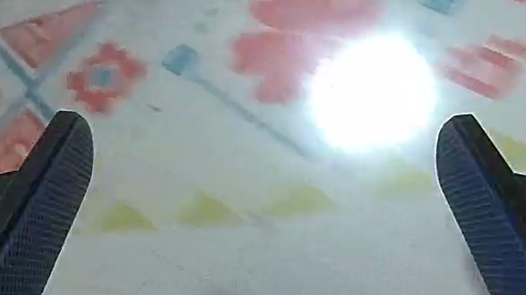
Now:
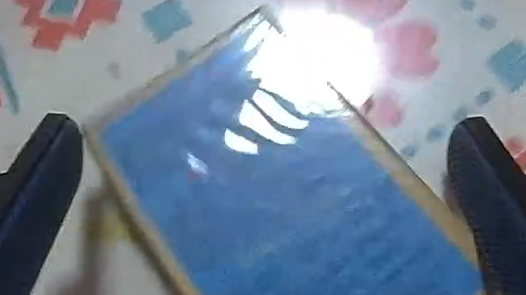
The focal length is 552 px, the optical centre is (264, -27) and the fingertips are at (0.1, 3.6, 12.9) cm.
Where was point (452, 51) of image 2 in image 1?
[391, 4]
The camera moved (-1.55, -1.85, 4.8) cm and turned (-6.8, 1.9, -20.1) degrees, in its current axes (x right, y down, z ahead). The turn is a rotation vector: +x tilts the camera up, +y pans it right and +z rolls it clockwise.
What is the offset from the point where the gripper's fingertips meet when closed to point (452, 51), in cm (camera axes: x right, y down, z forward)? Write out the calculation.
Same point in image 1: (391, 4)
Lens distortion: too large to triangulate
Depth by eye ≈ 14.0 cm
Right of the camera ≈ 5.0 cm
Down from the camera ≈ 2.1 cm
Offset = (right, down, depth) − fingertips = (5.0, 2.1, 14.0) − (0.1, 3.6, 12.9) = (4.9, -1.5, 1.1) cm
Between the fingers? maybe
